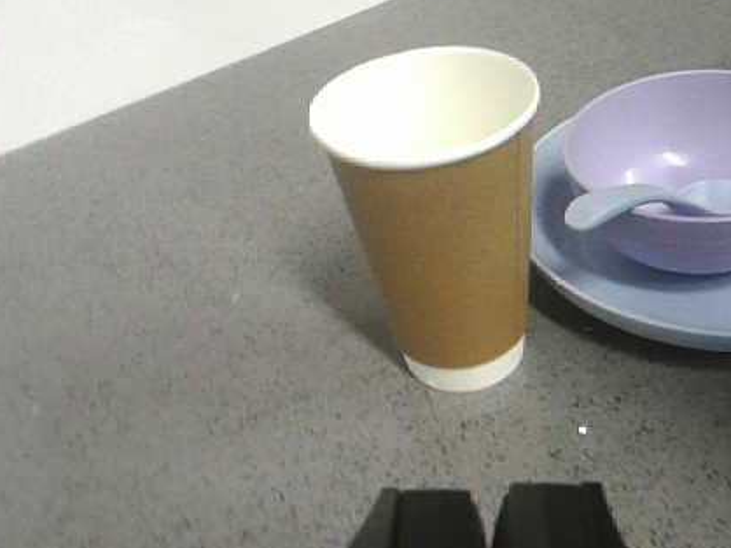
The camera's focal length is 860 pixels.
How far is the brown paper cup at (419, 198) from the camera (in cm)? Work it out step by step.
Physical size ~ 14.1 cm
Edge pixels: (411, 370), (426, 50)
Size in pixels = sqrt((426 - 411)**2 + (370 - 50)**2) = 320 px
Distance = focal length * physical size / size in pixels = 860 * 14.1 / 320 = 37.9 cm
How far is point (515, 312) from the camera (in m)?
0.381
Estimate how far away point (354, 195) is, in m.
0.327
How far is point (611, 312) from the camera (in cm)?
37.8
